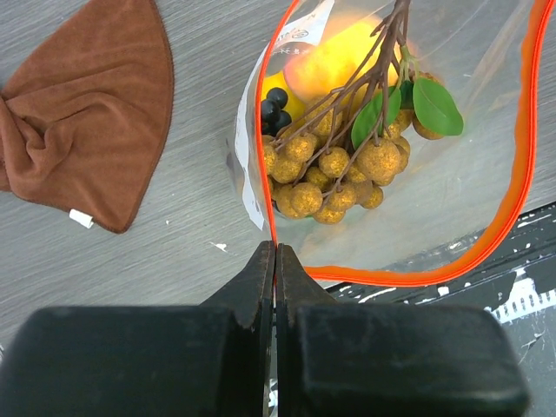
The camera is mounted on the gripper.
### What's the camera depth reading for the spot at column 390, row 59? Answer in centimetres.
18.6 centimeters

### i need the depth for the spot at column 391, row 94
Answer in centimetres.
20.0 centimeters

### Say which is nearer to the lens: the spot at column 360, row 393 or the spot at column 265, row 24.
the spot at column 360, row 393

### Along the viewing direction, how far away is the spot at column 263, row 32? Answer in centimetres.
35.8 centimeters

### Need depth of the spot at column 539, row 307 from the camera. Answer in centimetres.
43.1 centimeters

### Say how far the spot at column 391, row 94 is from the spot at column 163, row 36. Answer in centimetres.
26.7 centimeters

